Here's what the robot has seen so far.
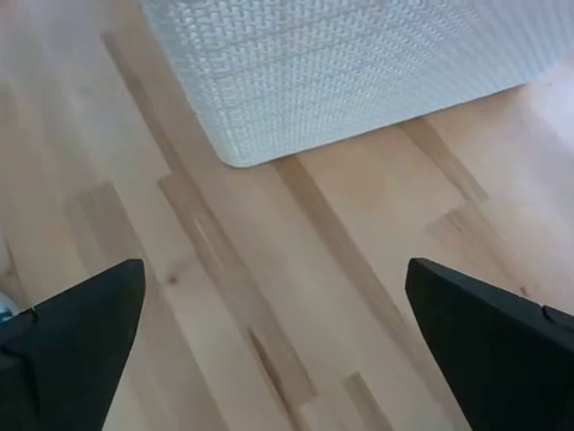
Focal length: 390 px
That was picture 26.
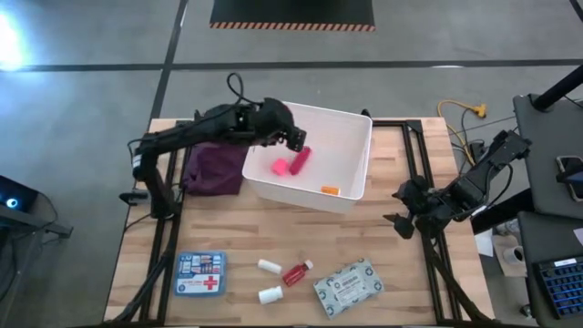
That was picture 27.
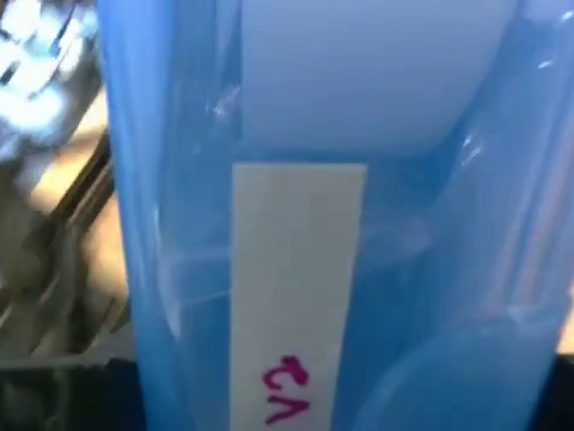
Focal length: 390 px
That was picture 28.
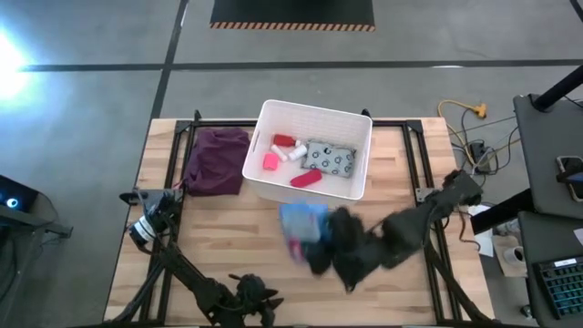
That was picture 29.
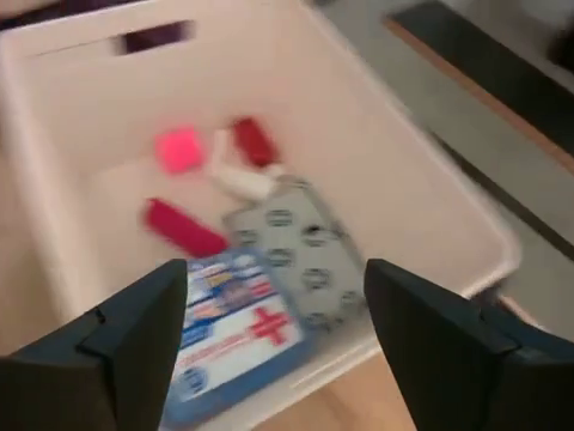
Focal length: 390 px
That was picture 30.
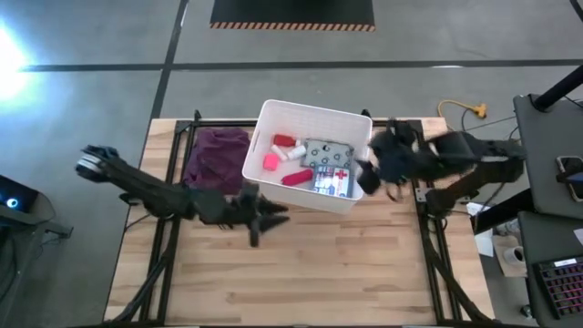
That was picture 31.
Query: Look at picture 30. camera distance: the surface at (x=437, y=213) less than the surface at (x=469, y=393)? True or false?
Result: false
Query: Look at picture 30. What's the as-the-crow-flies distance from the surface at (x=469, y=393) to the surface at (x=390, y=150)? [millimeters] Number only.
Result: 314
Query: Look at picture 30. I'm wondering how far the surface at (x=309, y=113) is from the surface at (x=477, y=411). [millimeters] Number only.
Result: 409
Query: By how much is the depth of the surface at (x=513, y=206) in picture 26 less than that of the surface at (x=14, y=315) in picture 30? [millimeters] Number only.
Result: 106
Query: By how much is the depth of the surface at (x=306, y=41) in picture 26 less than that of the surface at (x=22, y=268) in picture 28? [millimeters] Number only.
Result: 105
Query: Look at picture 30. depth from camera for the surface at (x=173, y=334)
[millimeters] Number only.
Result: 89
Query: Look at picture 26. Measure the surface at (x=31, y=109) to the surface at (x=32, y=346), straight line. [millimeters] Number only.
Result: 313
